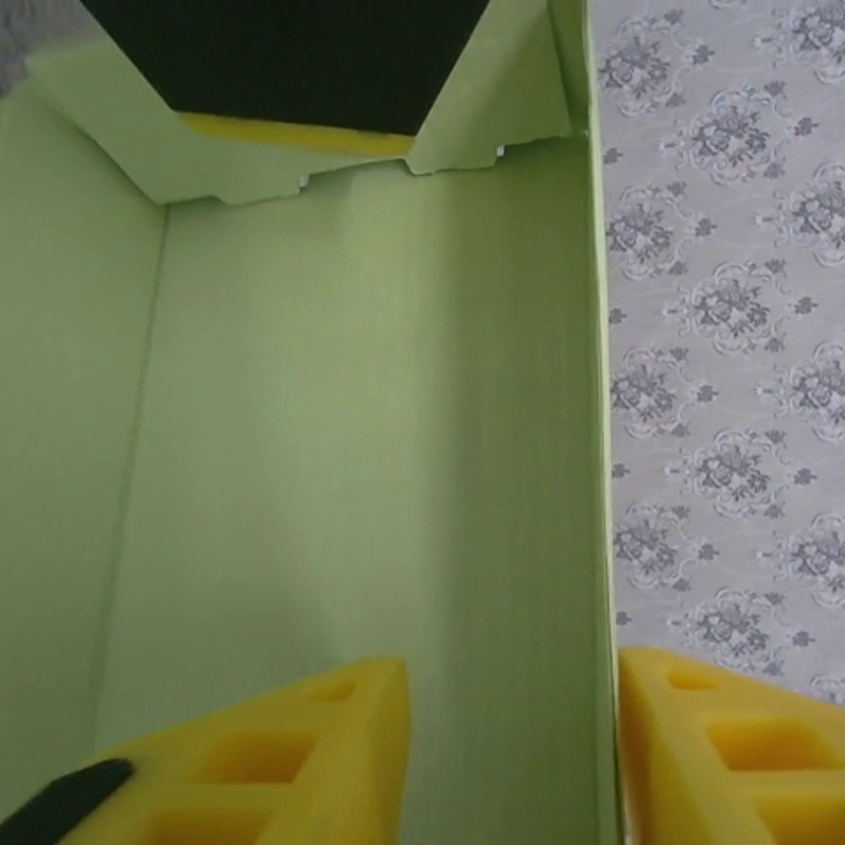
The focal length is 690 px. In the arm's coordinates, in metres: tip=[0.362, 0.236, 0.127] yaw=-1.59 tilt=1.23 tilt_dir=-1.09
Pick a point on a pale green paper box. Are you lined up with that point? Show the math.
Pale green paper box: pixel (261, 444)
Where the gripper would land if lowered straight down: (34, 621)
Error right in the image ≈ 0.030 m
Error up in the image ≈ 0.034 m
Image right, in the arm's axes = (cos(yaw), sin(yaw)) = (cos(-1.59), sin(-1.59)) = (-0.019, -1.000)
Image up, in the arm's axes = (-sin(yaw), cos(yaw)) = (1.000, -0.019)
Move = error right × image right + error up × image up = 0.030 × (-0.019, -1.000) + 0.034 × (1.000, -0.019) = (0.033, -0.031) m
Target = tip + move = (0.362, 0.236) + (0.033, -0.031) = (0.395, 0.205) m
Length of the move = √(0.033² + (-0.031)²) = 0.045 m
Lined up (within 0.02 m)? 0.045 ≥ 0.02, so no
